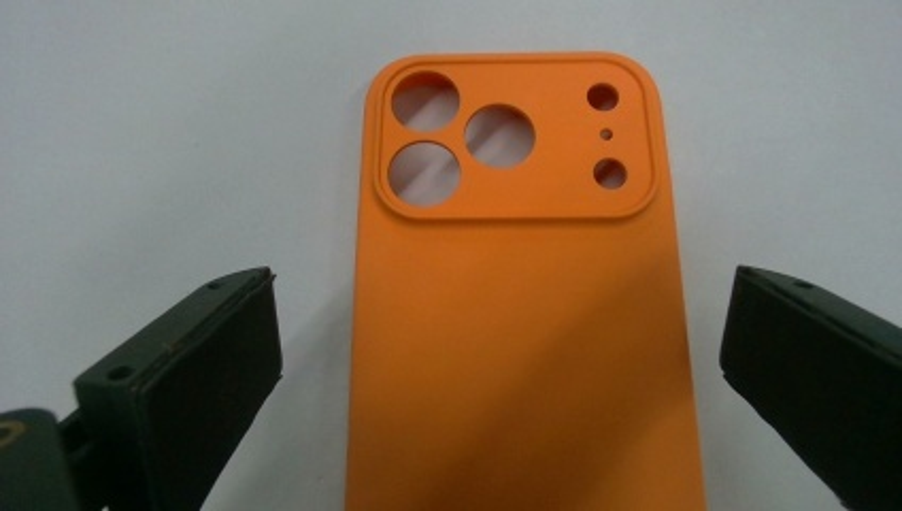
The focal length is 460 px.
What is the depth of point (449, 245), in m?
0.109
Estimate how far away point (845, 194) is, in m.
0.119
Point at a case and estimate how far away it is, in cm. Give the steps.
Position in the image: (522, 320)
Edge pixels: (356, 282), (679, 282)
Apparent size = 679 - 356 = 323 px
True size: about 7.4 cm
Depth = focal length * true size / apparent size = 460 * 7.4 / 323 = 10.5 cm
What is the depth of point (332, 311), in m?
0.117
